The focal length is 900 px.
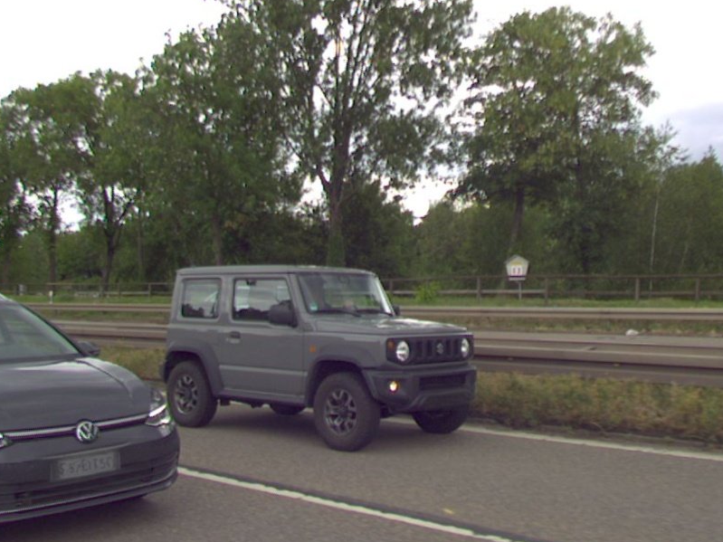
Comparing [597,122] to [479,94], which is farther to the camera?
[479,94]

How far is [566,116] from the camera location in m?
33.1

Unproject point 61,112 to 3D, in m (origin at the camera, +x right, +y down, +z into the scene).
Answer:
(-17.36, -8.93, 52.78)

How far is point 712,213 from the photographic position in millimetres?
36585

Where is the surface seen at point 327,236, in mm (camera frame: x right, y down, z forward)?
(-1816, -1795, 48847)

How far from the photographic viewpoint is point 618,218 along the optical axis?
1304 inches

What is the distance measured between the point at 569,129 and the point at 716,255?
8.10 metres

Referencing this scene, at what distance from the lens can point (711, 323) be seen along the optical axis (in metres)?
24.5

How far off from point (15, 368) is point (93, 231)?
169ft

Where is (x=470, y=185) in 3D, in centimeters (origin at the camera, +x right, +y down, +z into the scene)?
(439, -333, 3606)

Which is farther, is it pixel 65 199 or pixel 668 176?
pixel 65 199

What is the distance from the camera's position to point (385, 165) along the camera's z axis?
124 feet

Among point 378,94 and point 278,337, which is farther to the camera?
point 378,94

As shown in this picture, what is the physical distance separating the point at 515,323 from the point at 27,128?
4110 centimetres

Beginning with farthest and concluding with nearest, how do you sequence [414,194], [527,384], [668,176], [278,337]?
[414,194]
[668,176]
[527,384]
[278,337]

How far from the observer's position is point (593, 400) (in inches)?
354

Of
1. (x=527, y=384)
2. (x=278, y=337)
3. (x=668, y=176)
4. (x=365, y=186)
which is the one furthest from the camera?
(x=365, y=186)

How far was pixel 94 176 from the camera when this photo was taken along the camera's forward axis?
49.6 meters

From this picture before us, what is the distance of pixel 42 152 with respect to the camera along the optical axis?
52.3m

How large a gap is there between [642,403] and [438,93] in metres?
38.7

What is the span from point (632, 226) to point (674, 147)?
579 cm

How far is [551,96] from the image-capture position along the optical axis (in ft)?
106

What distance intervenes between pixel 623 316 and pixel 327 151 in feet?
54.2
